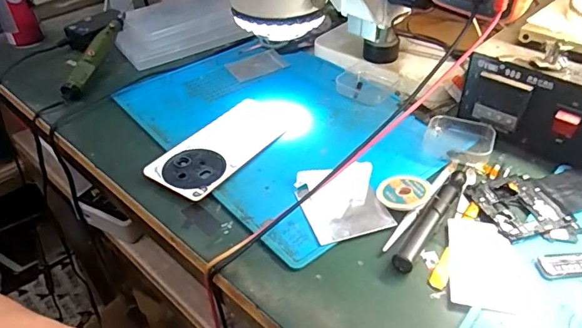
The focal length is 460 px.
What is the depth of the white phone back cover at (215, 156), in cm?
46.3
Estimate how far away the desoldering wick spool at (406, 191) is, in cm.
39.6
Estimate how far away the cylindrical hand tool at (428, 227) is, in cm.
37.5
